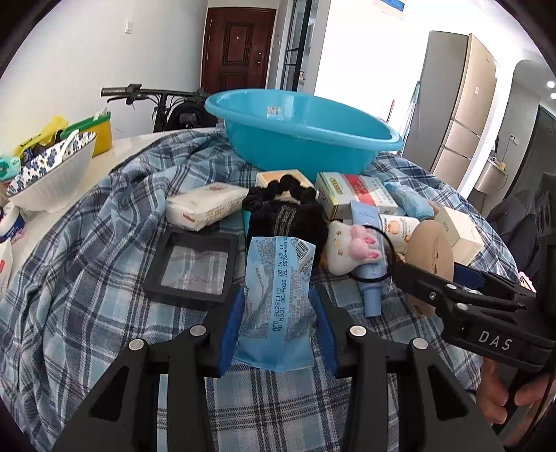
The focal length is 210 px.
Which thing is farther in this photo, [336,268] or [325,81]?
[325,81]

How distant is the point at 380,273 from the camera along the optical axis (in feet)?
0.542

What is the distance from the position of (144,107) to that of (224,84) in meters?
2.723

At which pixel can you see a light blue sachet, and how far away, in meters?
(278, 299), 0.096 meters

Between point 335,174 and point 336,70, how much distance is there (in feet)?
4.891

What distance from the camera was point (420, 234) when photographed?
0.133 meters

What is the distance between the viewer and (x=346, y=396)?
0.112m

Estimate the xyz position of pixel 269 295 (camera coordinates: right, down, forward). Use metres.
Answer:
(-0.004, 0.028, 0.097)

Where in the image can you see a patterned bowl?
(49, 174)

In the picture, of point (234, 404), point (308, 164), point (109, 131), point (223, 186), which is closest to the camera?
point (234, 404)

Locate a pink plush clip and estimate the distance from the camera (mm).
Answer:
[351,247], 156 mm

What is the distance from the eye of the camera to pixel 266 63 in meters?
2.971

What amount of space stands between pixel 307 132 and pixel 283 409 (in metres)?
0.240

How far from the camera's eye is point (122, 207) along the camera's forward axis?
167 millimetres

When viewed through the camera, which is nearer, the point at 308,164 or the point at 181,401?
the point at 181,401

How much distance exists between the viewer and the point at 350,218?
21.0 cm

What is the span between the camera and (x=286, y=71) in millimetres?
2286

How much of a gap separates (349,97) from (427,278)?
168.1cm

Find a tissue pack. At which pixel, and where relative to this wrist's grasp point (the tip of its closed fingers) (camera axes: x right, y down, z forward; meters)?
(205, 205), offset (-0.061, -0.059, 0.043)

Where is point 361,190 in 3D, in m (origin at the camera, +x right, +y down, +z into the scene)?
(0.093, -0.050, 0.222)

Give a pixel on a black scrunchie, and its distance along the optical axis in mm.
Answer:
[288, 212], 165 mm

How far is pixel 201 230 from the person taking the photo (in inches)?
7.28
